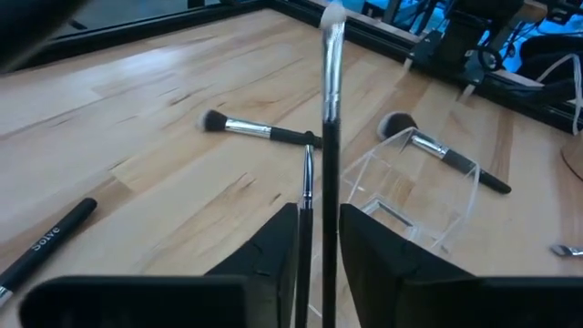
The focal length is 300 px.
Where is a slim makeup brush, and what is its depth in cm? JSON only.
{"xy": [213, 122], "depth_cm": 30.0}
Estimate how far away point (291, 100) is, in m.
0.375
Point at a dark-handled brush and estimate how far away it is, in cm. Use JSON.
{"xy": [397, 121], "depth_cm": 35.9}
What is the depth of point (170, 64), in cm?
38.7
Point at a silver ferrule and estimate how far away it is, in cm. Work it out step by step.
Pixel: (243, 127)
Edge pixels: (226, 124), (270, 132)
Span in pixels = √((270 - 226)² + (132 - 124)²) = 45 px
Real span ≈ 4.6 cm
Distance = focal length · real span / span in pixels = 300 · 4.6 / 45 = 30.7 cm
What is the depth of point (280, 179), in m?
0.274
